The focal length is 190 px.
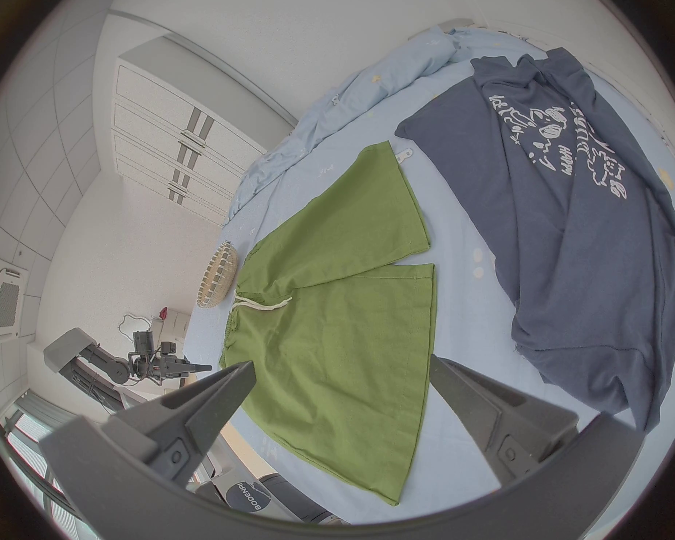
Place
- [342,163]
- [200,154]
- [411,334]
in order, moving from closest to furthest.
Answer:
[411,334]
[342,163]
[200,154]

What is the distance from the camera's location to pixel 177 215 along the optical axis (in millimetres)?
1969

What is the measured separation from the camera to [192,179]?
4.883ft

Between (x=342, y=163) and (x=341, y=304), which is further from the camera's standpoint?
(x=342, y=163)

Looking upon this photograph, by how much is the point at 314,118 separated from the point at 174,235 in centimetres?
261.6

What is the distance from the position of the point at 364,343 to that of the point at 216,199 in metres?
2.250

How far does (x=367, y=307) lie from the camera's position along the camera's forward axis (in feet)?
0.758

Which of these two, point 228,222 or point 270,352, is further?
point 228,222

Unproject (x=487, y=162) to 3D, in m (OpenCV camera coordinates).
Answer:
(0.194, -0.139, 0.182)

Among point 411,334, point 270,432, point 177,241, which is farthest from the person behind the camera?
point 177,241

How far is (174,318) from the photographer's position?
2.373 m

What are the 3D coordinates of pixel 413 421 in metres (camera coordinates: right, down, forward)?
(0.074, 0.146, 0.144)

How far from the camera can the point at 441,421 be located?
130mm

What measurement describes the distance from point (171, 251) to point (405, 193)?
3.100m

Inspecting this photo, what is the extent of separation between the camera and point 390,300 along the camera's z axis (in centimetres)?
21.4

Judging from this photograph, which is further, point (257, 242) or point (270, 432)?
point (257, 242)

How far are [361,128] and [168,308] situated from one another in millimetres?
3496

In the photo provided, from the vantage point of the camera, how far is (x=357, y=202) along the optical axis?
0.319 metres

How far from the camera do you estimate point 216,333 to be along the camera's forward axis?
0.578 m

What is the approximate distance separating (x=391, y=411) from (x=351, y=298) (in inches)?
5.72

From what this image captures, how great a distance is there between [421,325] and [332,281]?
15.0 centimetres

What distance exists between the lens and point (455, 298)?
0.169 metres

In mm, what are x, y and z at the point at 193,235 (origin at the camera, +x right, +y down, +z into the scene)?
(-2041, -484, 2241)
